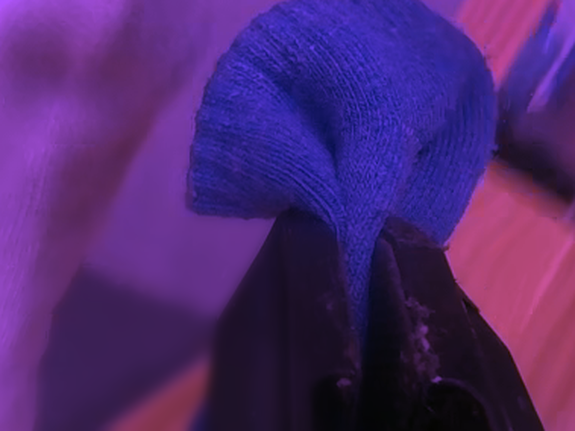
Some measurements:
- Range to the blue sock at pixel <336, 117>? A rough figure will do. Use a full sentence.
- The z-distance from the camera to the blue sock at pixel <336, 117> is 9 centimeters.
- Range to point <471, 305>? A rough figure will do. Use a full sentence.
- The camera depth at point <471, 305> is 7 centimeters.
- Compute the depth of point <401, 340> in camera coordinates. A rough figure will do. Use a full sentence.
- The camera sees point <401, 340> at a depth of 7 centimeters.
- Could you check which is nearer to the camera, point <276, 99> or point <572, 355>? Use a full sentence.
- Of point <276, 99> and point <572, 355>, nearest the camera position is point <276, 99>.
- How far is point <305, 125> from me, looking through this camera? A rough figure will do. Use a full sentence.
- The depth of point <305, 125> is 9 centimeters.
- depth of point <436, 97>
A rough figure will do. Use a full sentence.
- Measured from the camera, point <436, 97> is 11 centimeters away.
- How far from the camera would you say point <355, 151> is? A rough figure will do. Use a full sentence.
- The range from the camera to point <355, 151> is 9 centimeters.
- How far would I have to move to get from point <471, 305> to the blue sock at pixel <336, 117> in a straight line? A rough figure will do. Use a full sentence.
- Between point <471, 305> and the blue sock at pixel <336, 117>, the distance is 4 centimeters.
